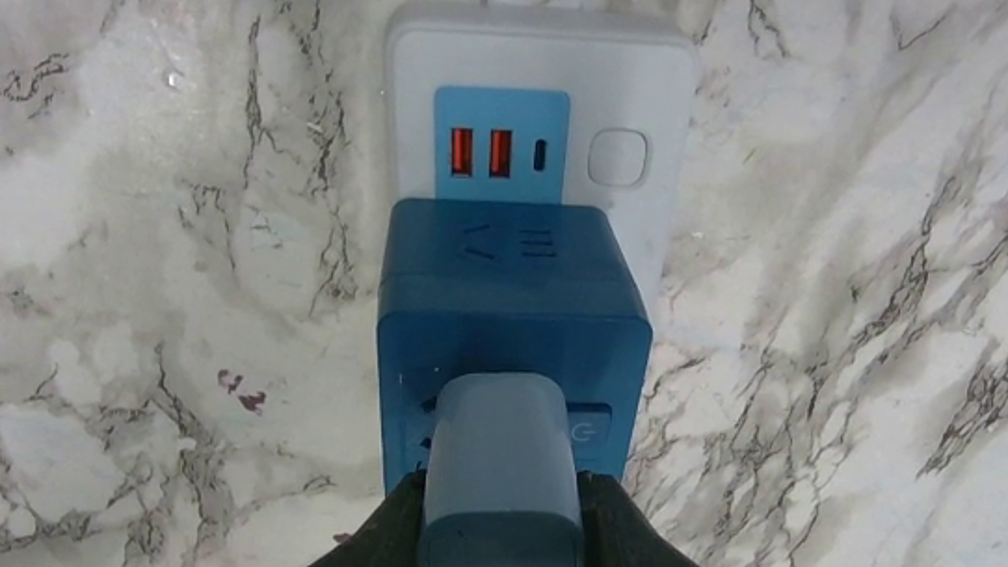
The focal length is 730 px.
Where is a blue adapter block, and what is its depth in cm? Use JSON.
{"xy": [493, 289], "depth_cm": 15.7}
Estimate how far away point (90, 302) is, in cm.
23.3
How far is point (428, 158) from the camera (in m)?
0.19
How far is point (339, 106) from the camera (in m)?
0.21
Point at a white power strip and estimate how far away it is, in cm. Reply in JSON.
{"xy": [625, 69], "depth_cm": 18.0}
